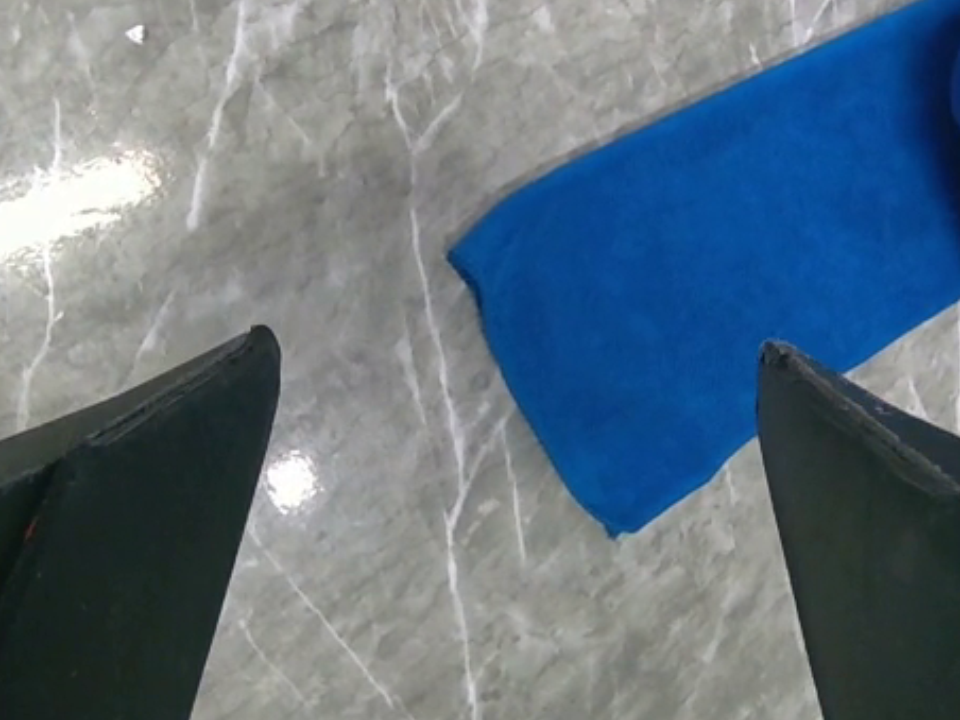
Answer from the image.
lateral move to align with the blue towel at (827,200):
right by 13.5 cm
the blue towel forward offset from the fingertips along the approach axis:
19.0 cm
